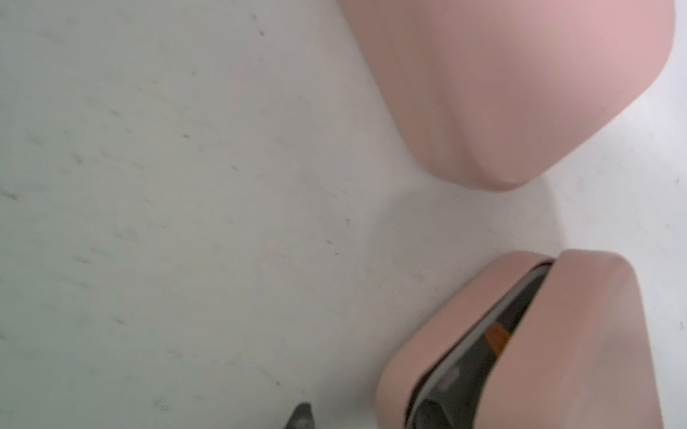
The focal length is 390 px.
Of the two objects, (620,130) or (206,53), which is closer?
(206,53)

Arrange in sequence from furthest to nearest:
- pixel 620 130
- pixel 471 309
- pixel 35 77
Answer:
pixel 620 130 → pixel 471 309 → pixel 35 77

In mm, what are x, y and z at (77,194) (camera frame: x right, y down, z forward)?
(-51, -4, 79)

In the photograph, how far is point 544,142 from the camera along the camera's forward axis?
0.082 metres

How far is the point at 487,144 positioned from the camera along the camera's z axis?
0.077m

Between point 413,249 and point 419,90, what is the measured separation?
0.044 metres

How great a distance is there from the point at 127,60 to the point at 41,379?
0.062m

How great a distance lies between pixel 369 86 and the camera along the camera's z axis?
0.092m

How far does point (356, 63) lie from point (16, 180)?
7.0 cm

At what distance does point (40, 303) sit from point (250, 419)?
2.02 inches

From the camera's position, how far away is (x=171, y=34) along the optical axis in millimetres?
78

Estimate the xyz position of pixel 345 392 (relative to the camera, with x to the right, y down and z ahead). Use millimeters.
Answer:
(1, 45, 107)

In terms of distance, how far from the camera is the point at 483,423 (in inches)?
2.93

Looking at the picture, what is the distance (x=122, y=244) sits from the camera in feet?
0.272

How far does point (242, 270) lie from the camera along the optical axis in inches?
3.60

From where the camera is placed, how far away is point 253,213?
3.53 inches

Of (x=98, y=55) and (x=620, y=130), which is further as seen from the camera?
(x=620, y=130)

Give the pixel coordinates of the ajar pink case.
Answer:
(572, 399)
